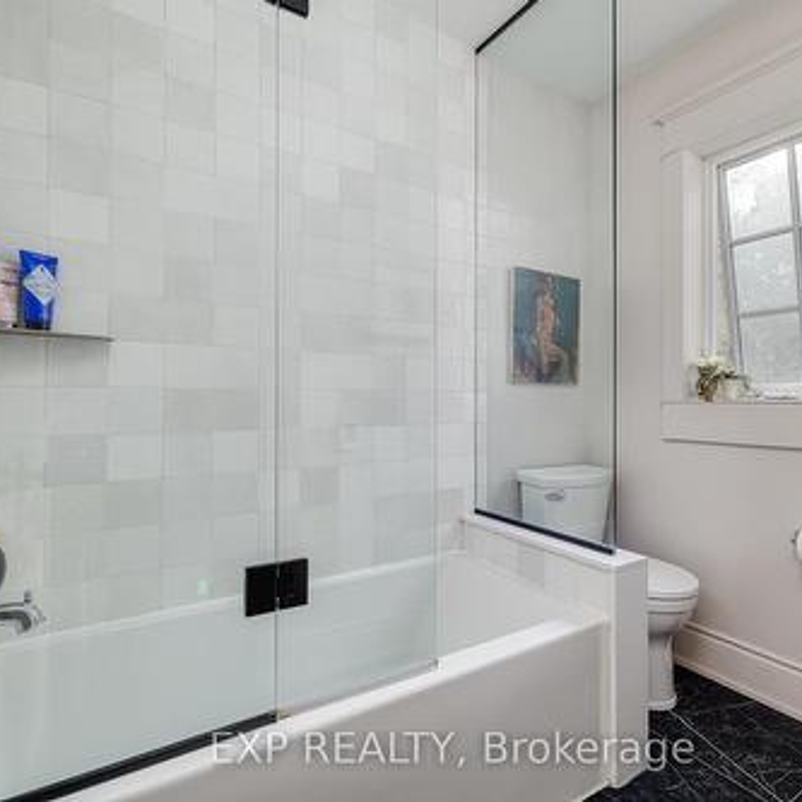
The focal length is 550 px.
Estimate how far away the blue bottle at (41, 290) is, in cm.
147.1
